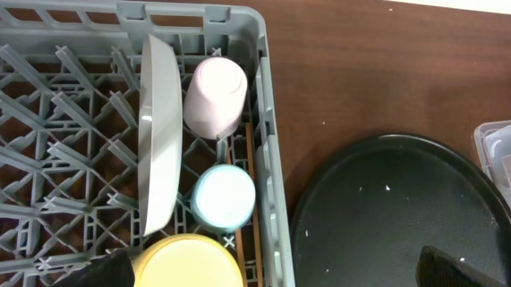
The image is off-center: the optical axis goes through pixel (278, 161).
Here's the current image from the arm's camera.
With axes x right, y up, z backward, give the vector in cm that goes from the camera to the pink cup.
(-6.3, 7.0, -30.4)
